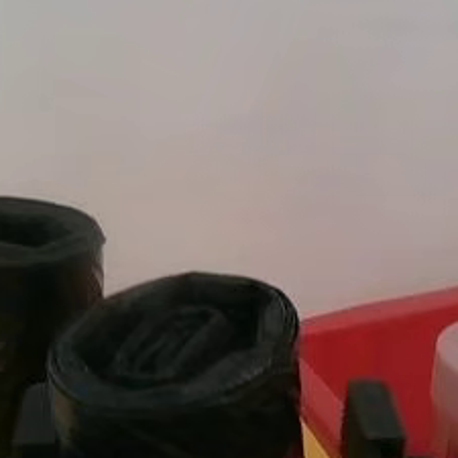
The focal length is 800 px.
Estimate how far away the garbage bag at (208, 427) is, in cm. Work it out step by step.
Physical size ≈ 4.6 cm
Edges: (61, 442), (298, 419)
Size in the image = √((298 - 61)² + (442 - 419)²) = 238 px
Distance = focal length · physical size / size in the image = 800 · 4.6 / 238 = 15.5 cm
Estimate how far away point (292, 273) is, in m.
0.42
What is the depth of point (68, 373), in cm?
15.3
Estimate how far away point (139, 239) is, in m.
0.39
